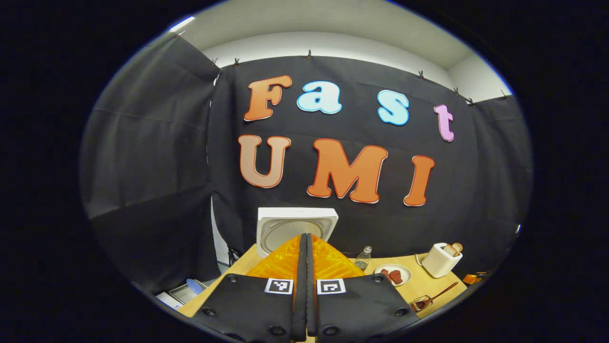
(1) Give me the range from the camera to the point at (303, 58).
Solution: Depth: 71.3 cm.
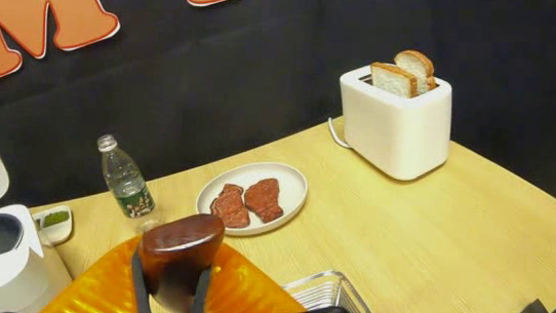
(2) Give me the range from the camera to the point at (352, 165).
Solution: Depth: 66.3 cm.
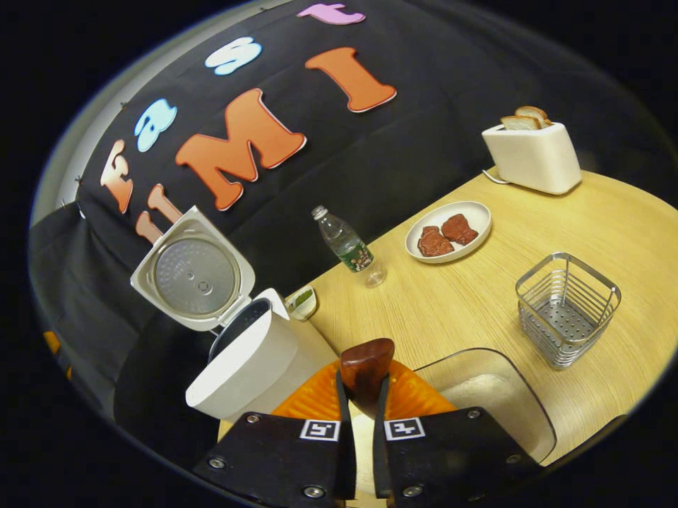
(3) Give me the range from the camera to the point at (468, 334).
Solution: Depth: 26.2 cm.
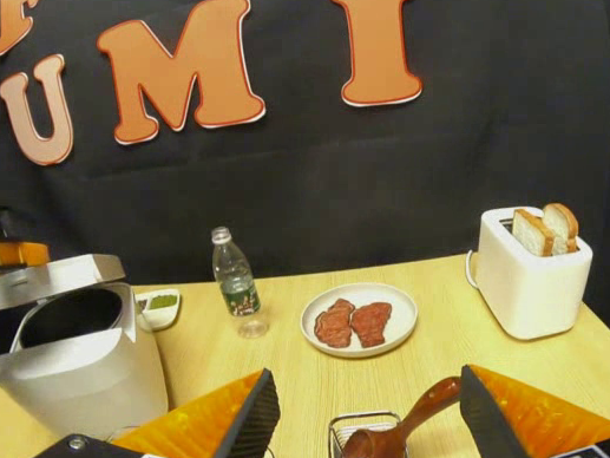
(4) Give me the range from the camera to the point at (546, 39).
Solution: Depth: 58.7 cm.
